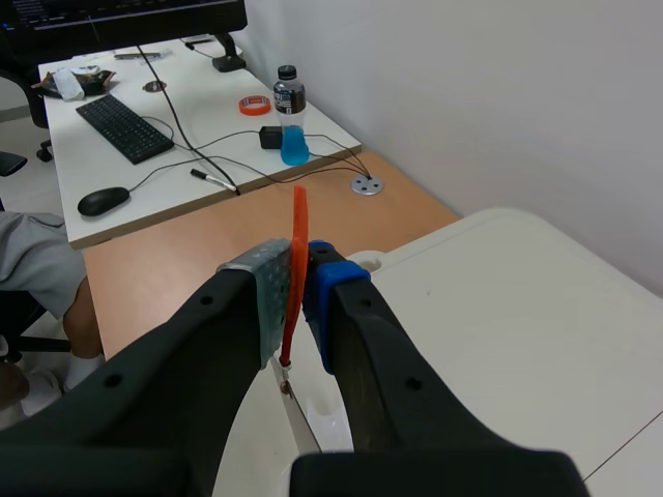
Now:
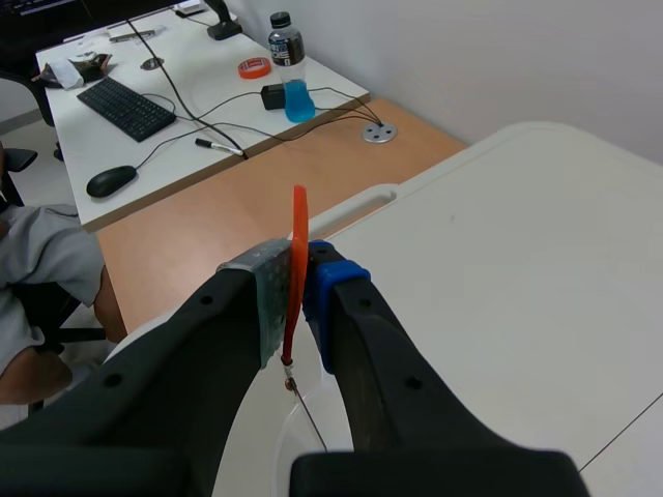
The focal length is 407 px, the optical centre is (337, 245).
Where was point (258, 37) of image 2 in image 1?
[261, 75]
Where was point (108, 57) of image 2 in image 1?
[111, 74]
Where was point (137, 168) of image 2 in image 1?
[130, 191]
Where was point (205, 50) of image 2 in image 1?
[208, 80]
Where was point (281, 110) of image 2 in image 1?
[276, 151]
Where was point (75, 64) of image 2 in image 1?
[77, 77]
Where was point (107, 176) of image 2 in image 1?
[99, 196]
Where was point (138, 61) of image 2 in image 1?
[141, 82]
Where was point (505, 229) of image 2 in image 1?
[474, 307]
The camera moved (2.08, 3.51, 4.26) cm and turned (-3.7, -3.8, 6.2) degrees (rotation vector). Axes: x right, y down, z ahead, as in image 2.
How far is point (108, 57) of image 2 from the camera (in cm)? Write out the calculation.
Match in image 1: (111, 74)
Lens distortion: small
Without the rotation = (111, 74) rotated by (3.7, 3.8, -6.2) degrees = (121, 73)
Disparity in y = 73 − 57 = 16 px
Pixels from centre = 73 − 245 = -172 px
Depth = (focal length × move down − pixels from centre × move ahead) / disparity = (407 × 3.51 − (-172) × 4.26) / 16 = (1428.57 − (-732.72)) / 16 = 2161.29 / 16 = 135.1 cm
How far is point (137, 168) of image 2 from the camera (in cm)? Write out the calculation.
Match in image 1: (130, 191)
Lens distortion: small
Without the rotation = (130, 191) rotated by (3.7, 3.8, -6.2) degrees = (155, 187)
Disparity in y = 187 − 168 = 19 px
Pixels from centre = 187 − 245 = -58 px
Depth = (focal length × move down − pixels from centre × move ahead) / disparity = (407 × 3.51 − (-58) × 4.26) / 19 = (1428.57 − (-247.08)) / 19 = 1675.65 / 19 = 88.2 cm
